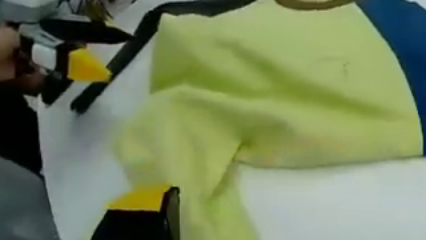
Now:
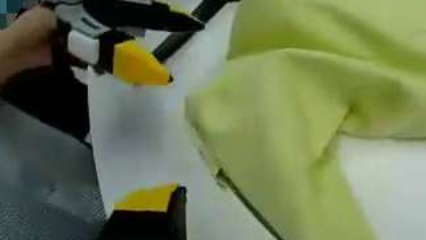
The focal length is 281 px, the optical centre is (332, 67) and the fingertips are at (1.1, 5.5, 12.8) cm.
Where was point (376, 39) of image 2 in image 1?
[275, 70]
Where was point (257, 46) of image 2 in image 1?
[171, 80]
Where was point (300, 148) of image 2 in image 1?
[197, 181]
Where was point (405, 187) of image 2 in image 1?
[294, 213]
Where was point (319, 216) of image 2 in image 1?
out of view
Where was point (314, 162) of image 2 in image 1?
[211, 193]
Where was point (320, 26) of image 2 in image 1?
[220, 62]
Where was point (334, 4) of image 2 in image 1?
[238, 38]
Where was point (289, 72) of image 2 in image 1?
[186, 111]
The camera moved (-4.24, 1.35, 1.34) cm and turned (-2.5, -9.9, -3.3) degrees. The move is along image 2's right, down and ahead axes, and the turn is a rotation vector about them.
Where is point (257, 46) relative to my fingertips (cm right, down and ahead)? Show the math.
Match in image 1: (171, 80)
Lens distortion: too large to triangulate
Depth ≈ 24.4 cm
Right of the camera ≈ -6.7 cm
Down from the camera ≈ -1.9 cm
Offset = (right, down, depth) − fingertips = (-6.7, -1.9, 24.4) − (1.1, 5.5, 12.8) = (-7.8, -7.4, 11.6) cm
Between the fingers? no
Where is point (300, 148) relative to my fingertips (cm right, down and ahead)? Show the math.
Match in image 1: (197, 181)
Lens distortion: too large to triangulate
Depth ≈ 15.9 cm
Right of the camera ≈ -1.9 cm
Down from the camera ≈ 4.8 cm
Offset = (right, down, depth) − fingertips = (-1.9, 4.8, 15.9) − (1.1, 5.5, 12.8) = (-3.0, -0.7, 3.1) cm
Between the fingers? no
